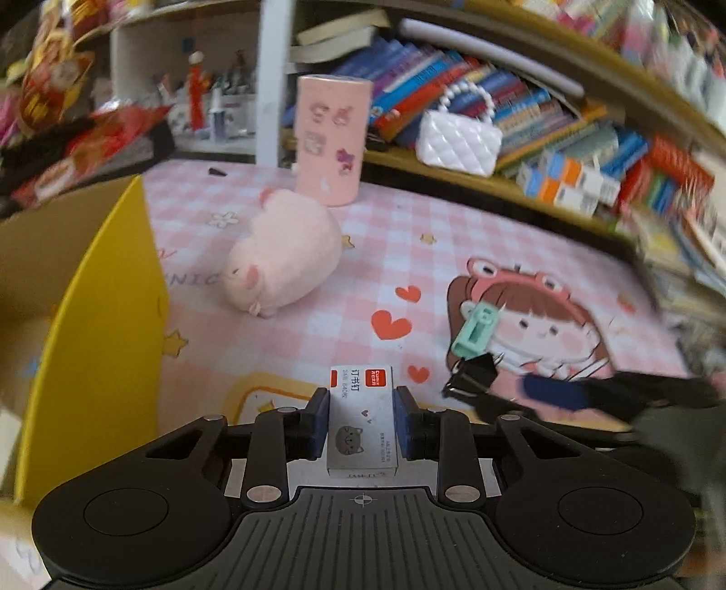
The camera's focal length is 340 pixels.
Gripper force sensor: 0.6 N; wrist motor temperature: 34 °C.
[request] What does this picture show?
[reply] A black gripper holds a small white box with a cat picture on it over a pink checked desk, with a soft pink toy and a shelf of books behind.
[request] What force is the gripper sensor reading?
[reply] The gripper force sensor reads 0.6 N.
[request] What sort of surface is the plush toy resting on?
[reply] It is resting on a desk covered with a pink and white checked mat printed with cartoon pictures.
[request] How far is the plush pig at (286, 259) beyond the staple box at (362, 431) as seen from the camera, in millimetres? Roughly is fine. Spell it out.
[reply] One hundred twelve millimetres.
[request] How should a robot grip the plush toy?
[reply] Gently, around its soft body.
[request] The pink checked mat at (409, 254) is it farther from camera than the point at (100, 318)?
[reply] Yep.
